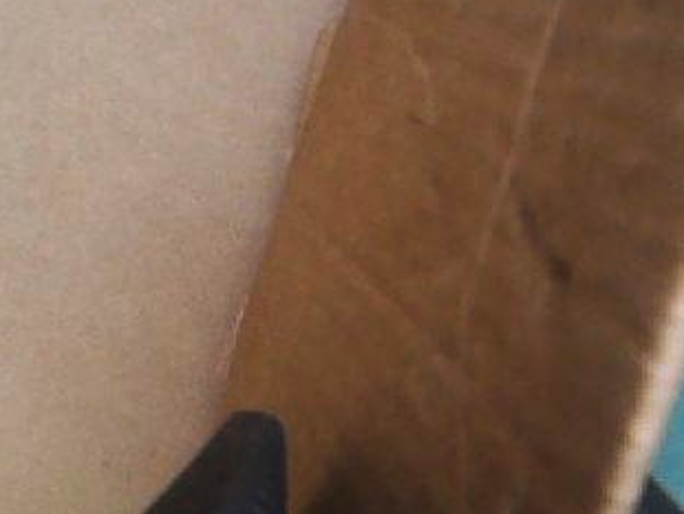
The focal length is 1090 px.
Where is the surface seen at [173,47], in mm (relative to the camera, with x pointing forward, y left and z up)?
(173, 27, 33)

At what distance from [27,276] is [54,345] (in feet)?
0.039

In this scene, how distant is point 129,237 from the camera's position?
179 millimetres

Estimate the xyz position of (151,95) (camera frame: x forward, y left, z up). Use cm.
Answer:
(17.5, 3.0, 2.6)

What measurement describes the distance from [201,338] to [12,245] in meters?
0.034

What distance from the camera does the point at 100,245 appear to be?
0.590 ft

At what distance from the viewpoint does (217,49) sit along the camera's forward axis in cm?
17.3

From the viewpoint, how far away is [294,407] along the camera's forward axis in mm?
147

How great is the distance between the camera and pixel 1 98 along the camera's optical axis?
0.178m

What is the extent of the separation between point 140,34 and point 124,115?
0.013 meters

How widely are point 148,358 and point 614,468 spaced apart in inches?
4.44

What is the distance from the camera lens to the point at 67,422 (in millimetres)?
184

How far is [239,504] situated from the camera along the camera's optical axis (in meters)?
0.098

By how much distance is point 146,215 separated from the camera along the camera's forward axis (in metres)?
0.178

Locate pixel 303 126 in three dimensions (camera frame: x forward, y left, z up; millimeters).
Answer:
(171, 6, 21)

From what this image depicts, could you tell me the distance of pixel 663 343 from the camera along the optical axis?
0.255 feet
